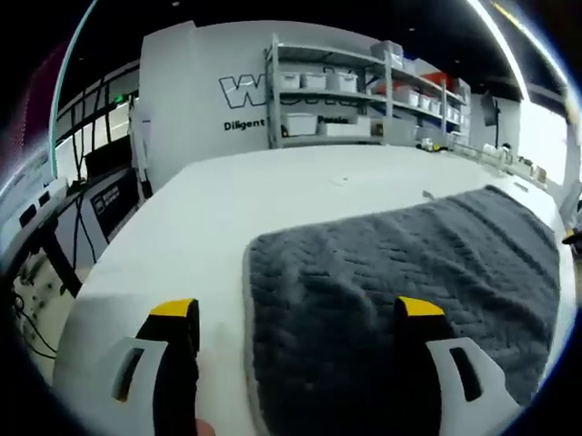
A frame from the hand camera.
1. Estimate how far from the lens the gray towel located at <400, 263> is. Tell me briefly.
Its depth is about 6.4 inches.
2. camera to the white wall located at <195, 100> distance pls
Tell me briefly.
72.8 inches.
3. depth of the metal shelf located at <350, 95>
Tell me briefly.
Close to 74.2 inches.
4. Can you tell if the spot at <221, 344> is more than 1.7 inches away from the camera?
yes
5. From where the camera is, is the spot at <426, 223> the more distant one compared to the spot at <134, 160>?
no
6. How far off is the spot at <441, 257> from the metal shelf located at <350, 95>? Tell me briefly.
About 91.5 inches apart.
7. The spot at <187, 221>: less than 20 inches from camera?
yes
